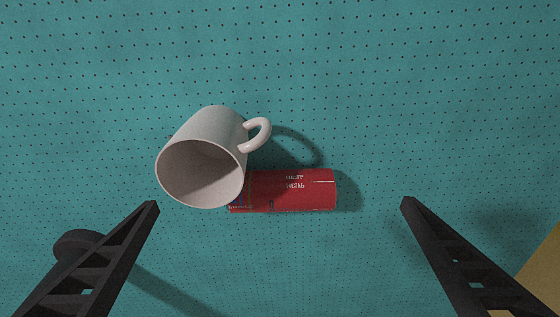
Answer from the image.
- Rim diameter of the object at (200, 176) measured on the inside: 0.07 metres
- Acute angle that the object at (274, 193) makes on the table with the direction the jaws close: 1 degree
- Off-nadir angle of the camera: 32 degrees
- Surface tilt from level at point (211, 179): 88 degrees
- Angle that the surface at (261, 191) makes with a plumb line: 52 degrees
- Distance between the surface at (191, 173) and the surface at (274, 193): 0.09 metres
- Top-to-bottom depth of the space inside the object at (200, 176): 0.08 metres
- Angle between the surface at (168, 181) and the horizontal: 90 degrees
